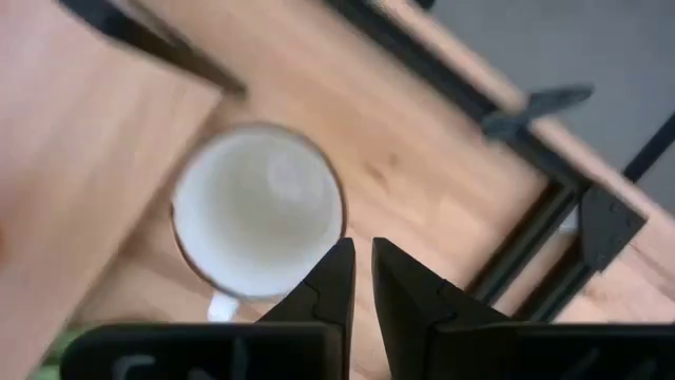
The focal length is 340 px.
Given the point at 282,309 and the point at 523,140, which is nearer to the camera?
the point at 282,309

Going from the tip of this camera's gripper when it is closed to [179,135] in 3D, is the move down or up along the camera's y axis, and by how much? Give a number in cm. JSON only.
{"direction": "up", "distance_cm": 5.9}

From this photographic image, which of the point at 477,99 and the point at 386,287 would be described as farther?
the point at 477,99

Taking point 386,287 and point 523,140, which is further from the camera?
point 523,140

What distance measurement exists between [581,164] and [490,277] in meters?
0.12

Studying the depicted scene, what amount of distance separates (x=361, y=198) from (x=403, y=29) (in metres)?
0.14

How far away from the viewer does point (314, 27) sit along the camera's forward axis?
27.5cm

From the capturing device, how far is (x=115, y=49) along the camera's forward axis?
0.23 m

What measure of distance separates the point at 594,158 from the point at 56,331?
45.9cm

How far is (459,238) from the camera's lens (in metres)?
0.30

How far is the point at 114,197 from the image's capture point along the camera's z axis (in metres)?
0.25

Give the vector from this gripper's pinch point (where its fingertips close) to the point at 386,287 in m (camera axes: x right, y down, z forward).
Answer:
(0.003, 0.007, -0.019)

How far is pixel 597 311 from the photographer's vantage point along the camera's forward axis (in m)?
0.32

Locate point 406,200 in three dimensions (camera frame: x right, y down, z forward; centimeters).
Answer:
(6.1, 0.7, 29.8)

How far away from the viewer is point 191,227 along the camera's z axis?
180 millimetres

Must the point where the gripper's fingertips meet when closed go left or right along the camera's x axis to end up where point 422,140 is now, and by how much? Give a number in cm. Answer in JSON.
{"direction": "right", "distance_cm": 6.3}

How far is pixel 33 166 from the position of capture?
246 mm

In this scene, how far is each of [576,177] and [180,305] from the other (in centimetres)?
36.1

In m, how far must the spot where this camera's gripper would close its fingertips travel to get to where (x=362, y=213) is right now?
0.19

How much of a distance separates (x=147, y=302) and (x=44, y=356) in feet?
0.26

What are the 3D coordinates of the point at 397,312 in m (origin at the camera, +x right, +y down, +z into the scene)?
(0.015, 0.029, 0.082)

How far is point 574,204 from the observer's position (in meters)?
0.28

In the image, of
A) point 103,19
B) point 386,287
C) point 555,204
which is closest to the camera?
point 386,287

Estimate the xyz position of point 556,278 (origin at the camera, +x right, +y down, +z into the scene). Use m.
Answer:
(0.198, 0.077, 0.305)

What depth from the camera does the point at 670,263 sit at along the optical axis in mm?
314

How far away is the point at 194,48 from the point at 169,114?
0.226 feet

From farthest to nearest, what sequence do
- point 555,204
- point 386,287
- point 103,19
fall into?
point 555,204 → point 103,19 → point 386,287
